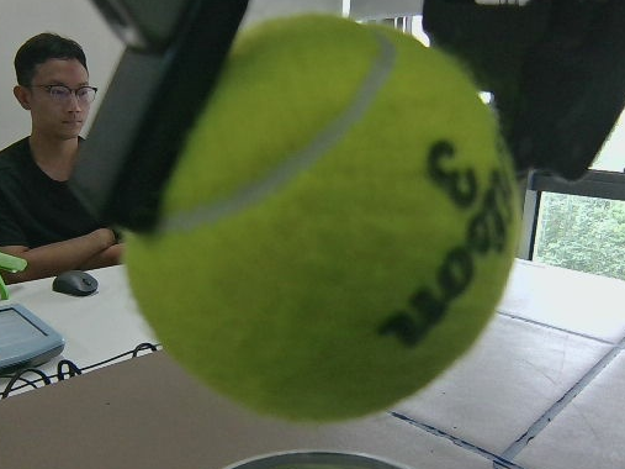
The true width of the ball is 8.9 centimeters.
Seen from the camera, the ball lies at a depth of 12.9 centimeters.
